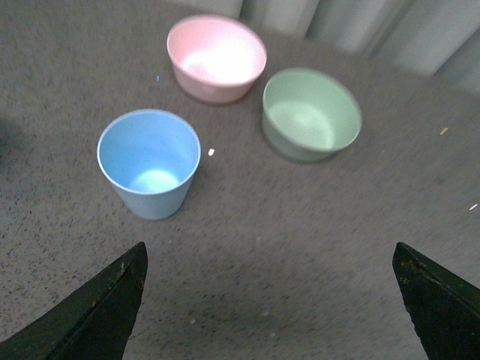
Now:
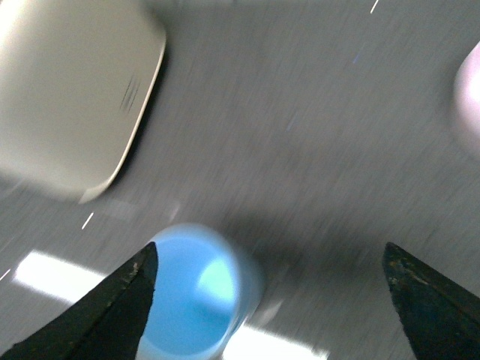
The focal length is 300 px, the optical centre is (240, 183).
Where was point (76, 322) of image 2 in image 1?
on the gripper
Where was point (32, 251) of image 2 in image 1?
out of view
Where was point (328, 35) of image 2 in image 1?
out of view
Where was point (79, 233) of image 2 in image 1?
out of view
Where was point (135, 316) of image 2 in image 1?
on the gripper
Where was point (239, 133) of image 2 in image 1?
[50, 38]
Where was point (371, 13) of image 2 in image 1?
out of view
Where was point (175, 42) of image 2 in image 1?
out of view
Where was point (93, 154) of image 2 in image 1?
out of view
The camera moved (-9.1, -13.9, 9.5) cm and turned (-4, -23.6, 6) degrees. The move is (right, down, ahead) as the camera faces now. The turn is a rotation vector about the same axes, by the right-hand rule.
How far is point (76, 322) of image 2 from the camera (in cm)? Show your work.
Same point in image 1: it moves with the camera, so can't triangulate
Depth ~ 6.5 cm
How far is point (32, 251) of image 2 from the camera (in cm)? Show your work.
Same point in image 1: out of view, so can't triangulate
Depth ~ 33.7 cm
